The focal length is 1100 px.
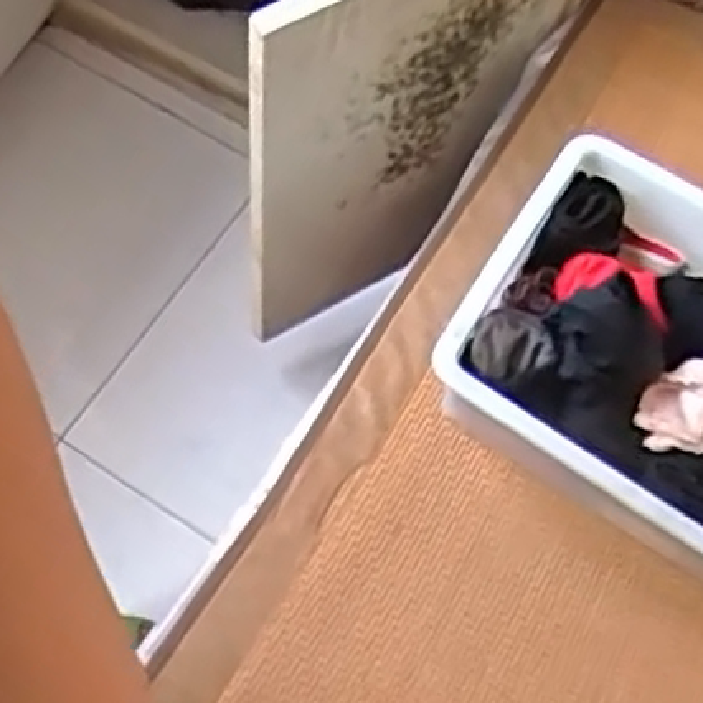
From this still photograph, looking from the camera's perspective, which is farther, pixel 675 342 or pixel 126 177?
pixel 126 177

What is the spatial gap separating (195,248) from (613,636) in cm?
93.2

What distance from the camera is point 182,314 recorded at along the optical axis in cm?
140.0

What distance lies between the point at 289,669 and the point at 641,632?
0.904 ft

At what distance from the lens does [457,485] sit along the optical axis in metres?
0.91

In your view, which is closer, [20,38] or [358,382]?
[358,382]

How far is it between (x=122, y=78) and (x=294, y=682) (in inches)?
40.66

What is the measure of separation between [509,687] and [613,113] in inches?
21.08

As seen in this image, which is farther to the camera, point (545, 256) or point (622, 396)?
point (545, 256)

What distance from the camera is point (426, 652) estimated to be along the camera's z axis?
0.86 metres

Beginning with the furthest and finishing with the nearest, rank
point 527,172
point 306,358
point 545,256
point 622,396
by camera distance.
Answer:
point 306,358, point 527,172, point 545,256, point 622,396

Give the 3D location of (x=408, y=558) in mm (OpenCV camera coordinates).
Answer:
(43, 162, 886)

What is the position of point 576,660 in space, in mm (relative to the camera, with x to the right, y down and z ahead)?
(170, 236, 885)

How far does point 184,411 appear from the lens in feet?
4.61

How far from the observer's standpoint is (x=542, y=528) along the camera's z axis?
0.91 meters

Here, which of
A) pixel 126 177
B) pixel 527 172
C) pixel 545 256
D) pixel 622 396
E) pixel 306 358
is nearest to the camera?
pixel 622 396

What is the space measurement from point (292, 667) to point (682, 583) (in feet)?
1.04

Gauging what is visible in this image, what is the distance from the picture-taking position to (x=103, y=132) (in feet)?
5.32

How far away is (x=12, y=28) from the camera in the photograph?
139.2cm

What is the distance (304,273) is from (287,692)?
585mm

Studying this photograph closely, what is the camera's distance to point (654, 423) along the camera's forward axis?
86.5cm

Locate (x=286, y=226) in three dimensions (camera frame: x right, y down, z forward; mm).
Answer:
(-71, -135, 1179)

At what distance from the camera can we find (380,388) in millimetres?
926
